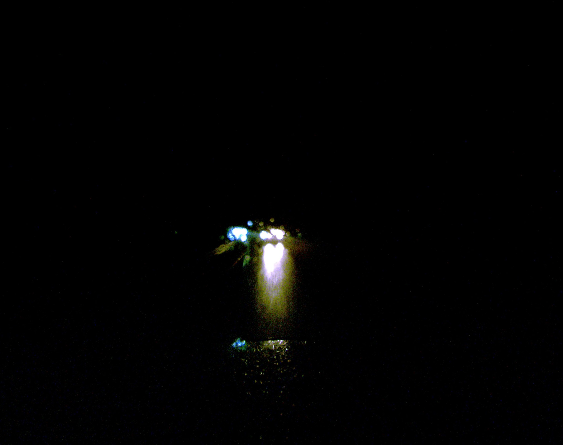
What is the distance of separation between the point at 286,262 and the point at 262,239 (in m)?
19.5

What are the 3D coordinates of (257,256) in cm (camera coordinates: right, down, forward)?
(-142, 199, 1272)

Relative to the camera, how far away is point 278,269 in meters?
8.64

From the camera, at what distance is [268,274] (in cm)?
772

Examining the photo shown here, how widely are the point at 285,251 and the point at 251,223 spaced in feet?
166

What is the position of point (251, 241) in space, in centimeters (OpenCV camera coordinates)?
(-350, 226, 2542)

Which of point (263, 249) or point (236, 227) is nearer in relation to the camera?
point (263, 249)

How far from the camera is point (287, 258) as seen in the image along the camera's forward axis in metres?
11.5

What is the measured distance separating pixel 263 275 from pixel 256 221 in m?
52.4

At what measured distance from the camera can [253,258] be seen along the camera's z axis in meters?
12.0

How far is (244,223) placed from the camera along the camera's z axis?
66.1 meters

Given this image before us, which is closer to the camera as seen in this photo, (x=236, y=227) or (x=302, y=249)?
(x=302, y=249)

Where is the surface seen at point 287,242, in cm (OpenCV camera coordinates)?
(61, 206, 2233)

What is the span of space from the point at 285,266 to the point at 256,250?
23.7 feet

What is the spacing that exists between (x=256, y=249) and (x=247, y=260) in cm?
511

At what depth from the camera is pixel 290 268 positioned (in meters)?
8.72

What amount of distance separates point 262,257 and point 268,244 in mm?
10513

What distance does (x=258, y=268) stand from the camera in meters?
8.87

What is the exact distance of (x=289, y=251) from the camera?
14585 mm

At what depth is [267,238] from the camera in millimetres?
22928
